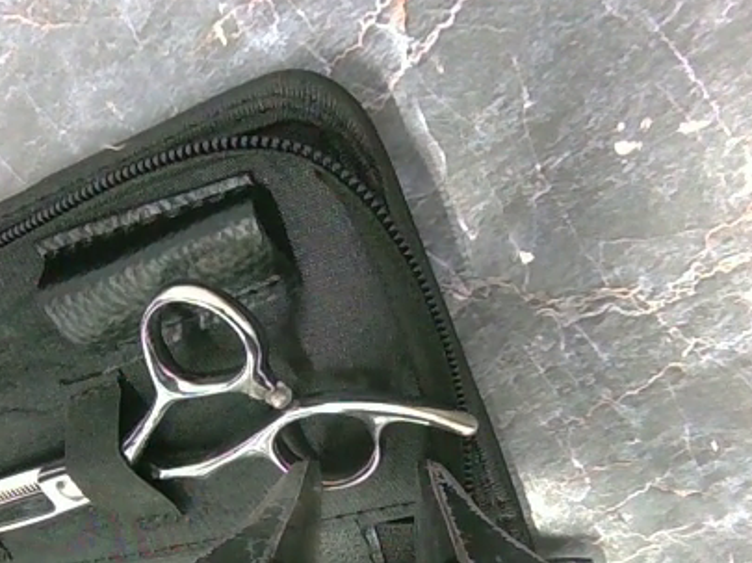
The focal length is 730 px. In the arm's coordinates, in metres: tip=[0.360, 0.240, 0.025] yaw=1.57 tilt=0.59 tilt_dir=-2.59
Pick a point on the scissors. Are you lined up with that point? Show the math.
Scissors: pixel (51, 484)
Going straight down, the gripper lands at: (374, 470)
Offset right in the picture ≈ -0.083 m
Offset up in the picture ≈ -0.017 m
Picture right, in the arm's axes = (cos(yaw), sin(yaw)) = (cos(1.57), sin(1.57)) = (0.001, 1.000)
Picture up, in the arm's axes = (-sin(yaw), cos(yaw)) = (-1.000, 0.001)
Move = offset right * picture right + offset up * picture up = -0.083 * (0.001, 1.000) + (-0.017) * (-1.000, 0.001) = (0.017, -0.083) m
Goal = tip + move = (0.360, 0.240) + (0.017, -0.083) = (0.377, 0.157) m
Length of the move = sqrt(0.017^2 + (-0.083)^2) = 0.085 m
Lined up (within 0.02 m)? 0.085 >= 0.02, so no
